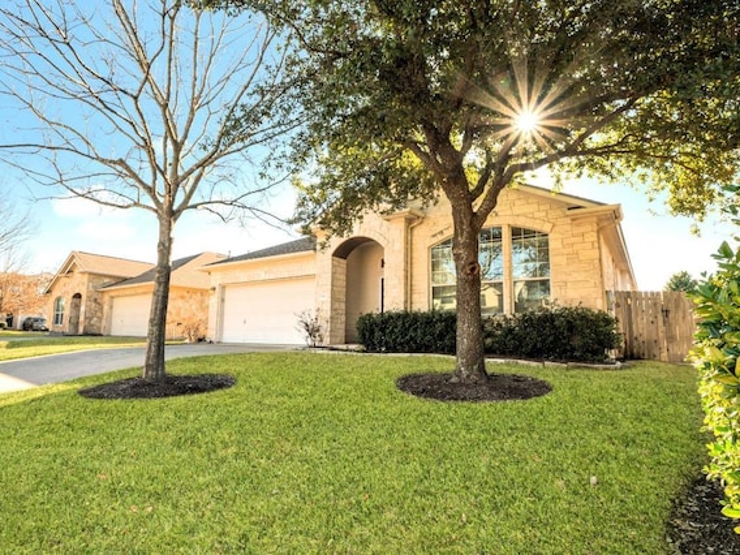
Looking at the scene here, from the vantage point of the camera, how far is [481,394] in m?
5.90

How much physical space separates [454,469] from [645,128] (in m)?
6.53

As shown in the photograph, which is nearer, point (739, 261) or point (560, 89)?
point (739, 261)

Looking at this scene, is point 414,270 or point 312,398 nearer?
point 312,398

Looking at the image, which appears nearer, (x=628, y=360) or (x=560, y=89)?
(x=560, y=89)

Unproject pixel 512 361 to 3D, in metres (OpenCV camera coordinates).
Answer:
(3.12, 1.84, 9.10)

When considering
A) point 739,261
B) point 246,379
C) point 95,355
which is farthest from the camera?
point 95,355

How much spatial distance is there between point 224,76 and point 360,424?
723 cm

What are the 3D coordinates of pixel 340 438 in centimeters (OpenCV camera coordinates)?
(-31, 172, 448)

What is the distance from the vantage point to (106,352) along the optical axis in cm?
1252

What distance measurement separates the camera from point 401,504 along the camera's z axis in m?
3.16

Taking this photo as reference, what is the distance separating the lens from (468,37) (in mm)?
5566

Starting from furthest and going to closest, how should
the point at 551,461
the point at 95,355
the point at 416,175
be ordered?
1. the point at 95,355
2. the point at 416,175
3. the point at 551,461

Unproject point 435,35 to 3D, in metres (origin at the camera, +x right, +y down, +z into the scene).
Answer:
(0.84, -3.09, 5.33)

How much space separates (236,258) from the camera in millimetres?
18593

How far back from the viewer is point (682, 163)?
26.0ft

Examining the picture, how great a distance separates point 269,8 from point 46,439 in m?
6.13

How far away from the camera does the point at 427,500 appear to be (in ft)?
10.5

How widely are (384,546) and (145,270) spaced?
108 feet

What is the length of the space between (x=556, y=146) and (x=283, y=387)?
21.9ft

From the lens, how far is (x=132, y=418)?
5497 mm

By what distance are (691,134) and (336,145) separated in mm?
5517

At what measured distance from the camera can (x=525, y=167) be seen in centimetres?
694
